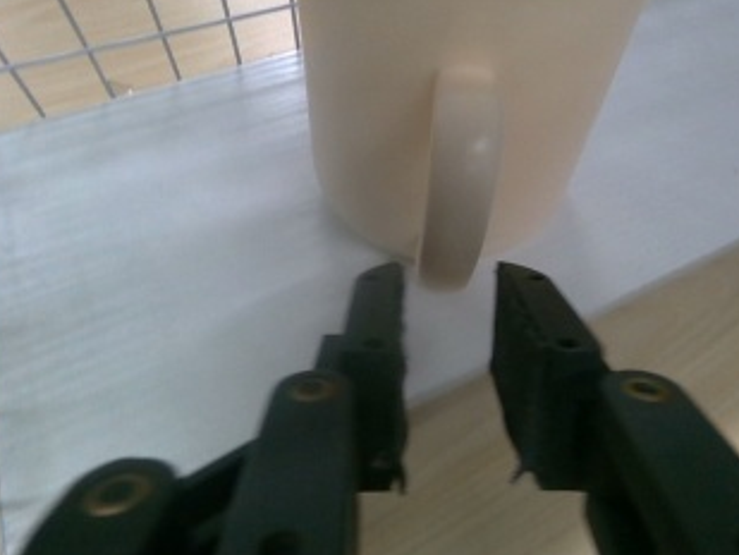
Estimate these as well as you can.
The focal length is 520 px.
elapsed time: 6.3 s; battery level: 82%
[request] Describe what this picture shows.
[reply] The two dark fingers of a gripper are open near the handle of a pale mug, which stands on a whitish sheet over a light wood-look surface, with part of a wire grid behind it.
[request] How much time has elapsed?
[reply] The elapsed time is 6.3 s.
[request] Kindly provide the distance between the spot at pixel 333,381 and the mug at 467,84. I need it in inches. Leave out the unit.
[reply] 2.0
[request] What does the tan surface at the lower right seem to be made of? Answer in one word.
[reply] Wood
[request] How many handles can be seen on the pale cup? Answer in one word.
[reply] One
